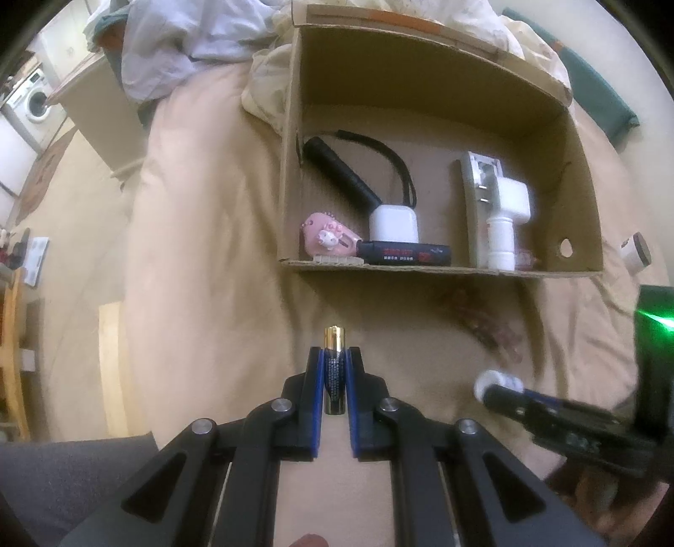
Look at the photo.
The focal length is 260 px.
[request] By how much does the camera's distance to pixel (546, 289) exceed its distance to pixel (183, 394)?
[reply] That's about 51 mm.
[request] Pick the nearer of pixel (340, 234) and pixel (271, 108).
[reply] pixel (340, 234)
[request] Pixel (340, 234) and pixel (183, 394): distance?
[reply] About 185 mm apart.
